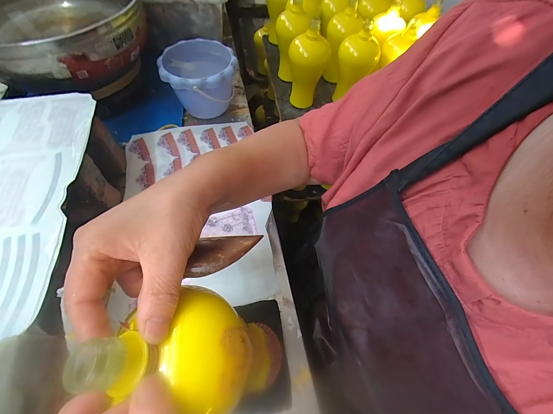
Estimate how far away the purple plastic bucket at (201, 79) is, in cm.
55.9
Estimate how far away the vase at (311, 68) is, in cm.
69.3
